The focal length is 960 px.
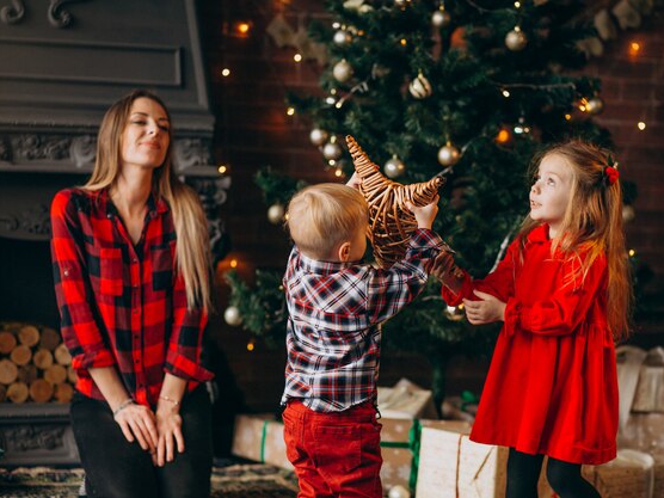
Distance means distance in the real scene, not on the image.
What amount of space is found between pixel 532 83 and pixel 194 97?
1.19 m

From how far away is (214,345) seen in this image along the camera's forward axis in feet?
12.3

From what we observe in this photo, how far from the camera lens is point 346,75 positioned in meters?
3.21

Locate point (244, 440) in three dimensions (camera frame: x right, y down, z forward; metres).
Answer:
(-0.33, 0.73, 3.64)

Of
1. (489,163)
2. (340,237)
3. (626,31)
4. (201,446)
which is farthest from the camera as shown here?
(626,31)

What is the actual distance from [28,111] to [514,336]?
6.26 ft

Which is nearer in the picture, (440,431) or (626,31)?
(440,431)

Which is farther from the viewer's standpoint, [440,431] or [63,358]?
[63,358]

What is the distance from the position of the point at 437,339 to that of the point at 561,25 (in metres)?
1.20

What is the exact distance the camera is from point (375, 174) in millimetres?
2014

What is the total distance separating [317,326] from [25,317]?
2.08 metres

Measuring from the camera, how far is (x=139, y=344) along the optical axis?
248 cm

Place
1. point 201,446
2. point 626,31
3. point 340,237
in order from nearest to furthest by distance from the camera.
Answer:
point 340,237, point 201,446, point 626,31

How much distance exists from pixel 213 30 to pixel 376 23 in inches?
39.4

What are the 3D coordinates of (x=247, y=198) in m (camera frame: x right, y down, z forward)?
(-0.35, -0.21, 3.98)

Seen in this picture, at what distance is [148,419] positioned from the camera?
7.77 ft

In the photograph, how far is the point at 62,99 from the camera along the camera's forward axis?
3.31 metres

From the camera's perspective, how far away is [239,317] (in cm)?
338

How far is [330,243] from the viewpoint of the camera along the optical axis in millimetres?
1945

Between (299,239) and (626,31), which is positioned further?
(626,31)

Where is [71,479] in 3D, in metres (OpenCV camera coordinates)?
(-0.88, 0.78, 3.23)

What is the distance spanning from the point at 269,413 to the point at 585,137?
1665 mm

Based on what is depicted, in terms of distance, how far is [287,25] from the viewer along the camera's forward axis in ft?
13.0
